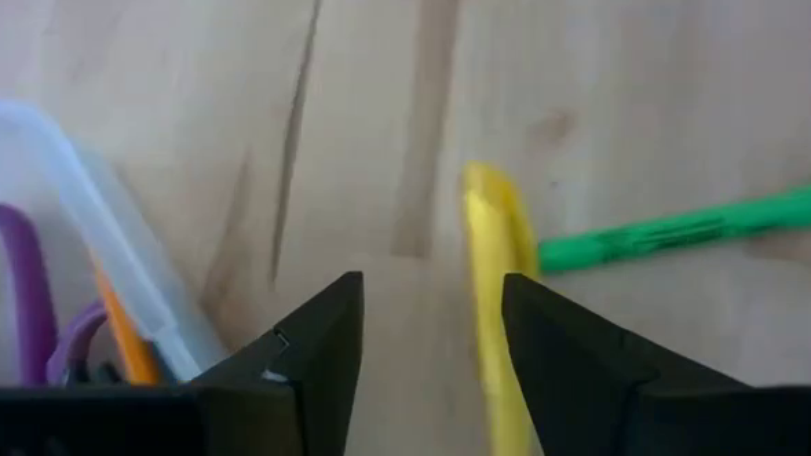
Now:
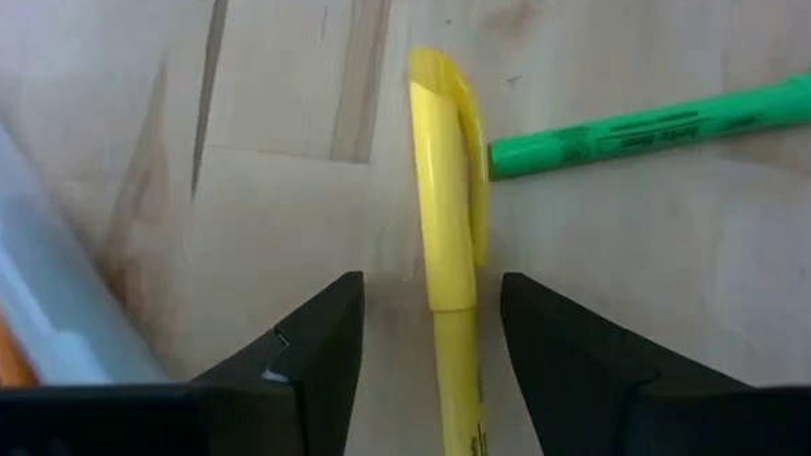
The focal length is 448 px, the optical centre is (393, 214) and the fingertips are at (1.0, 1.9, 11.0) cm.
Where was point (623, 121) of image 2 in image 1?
[656, 228]
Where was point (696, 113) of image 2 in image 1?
[720, 220]
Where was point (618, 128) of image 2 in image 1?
[653, 234]
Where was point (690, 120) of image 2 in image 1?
[715, 227]
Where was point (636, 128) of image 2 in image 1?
[669, 234]
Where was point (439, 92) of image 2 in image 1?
[492, 203]
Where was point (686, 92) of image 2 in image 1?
[708, 199]
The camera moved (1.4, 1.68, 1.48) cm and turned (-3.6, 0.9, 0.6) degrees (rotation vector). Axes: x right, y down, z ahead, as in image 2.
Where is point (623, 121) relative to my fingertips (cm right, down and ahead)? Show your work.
In image 1: (656, 228)
Lens distortion: small
Without the rotation = (656, 228) rotated by (3.6, -0.9, -0.6) degrees = (647, 197)
Disparity in y = 197 - 121 = 76 px
Pixels from centre = 197 - 214 = -17 px
Depth = (focal length × move down - pixels from centre × move ahead) / disparity = (448 × 1.68 - (-17) × 1.48) / 76 = (752.64 - (-25.16)) / 76 = 777.8 / 76 = 10.2 cm
Right of the camera = (x - centre x) × depth / focal length = (623 - 393) × 10.2 / 448 = 5.2 cm
Down from the camera = (y - centre y) × depth / focal length = (121 - 214) × 10.2 / 448 = -2.1 cm
From the fingertips = (right, down, depth) - fingertips = (5.2, -2.1, 10.2) - (1.0, 1.9, 11.0) = (4.2, -4.0, -0.8) cm
Between the fingers? no
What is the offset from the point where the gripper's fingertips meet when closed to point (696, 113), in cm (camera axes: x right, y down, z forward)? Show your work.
In image 1: (720, 220)
Lens distortion: small
Without the rotation = (720, 220) rotated by (3.6, -0.9, -0.6) degrees = (710, 189)
Disparity in y = 189 - 113 = 76 px
Pixels from centre = 189 - 214 = -25 px
Depth = (focal length × move down - pixels from centre × move ahead) / disparity = (448 × 1.68 - (-25) × 1.48) / 76 = (752.64 - (-37)) / 76 = 789.64 / 76 = 10.4 cm
Right of the camera = (x - centre x) × depth / focal length = (696 - 393) × 10.4 / 448 = 7.0 cm
Down from the camera = (y - centre y) × depth / focal length = (113 - 214) × 10.4 / 448 = -2.3 cm
From the fingertips = (right, down, depth) - fingertips = (7.0, -2.3, 10.4) - (1.0, 1.9, 11.0) = (6.0, -4.2, -0.6) cm
Between the fingers? no
